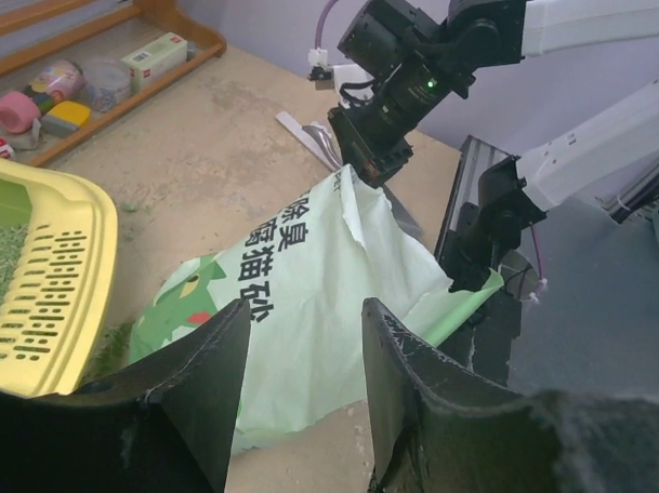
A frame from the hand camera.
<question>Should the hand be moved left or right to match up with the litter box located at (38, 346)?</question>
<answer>left</answer>
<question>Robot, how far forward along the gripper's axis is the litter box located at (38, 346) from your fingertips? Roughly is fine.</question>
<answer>about 0.07 metres</answer>
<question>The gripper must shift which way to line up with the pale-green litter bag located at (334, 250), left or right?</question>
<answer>right</answer>
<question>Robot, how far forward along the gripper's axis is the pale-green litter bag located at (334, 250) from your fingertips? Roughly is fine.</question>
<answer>about 0.10 metres</answer>
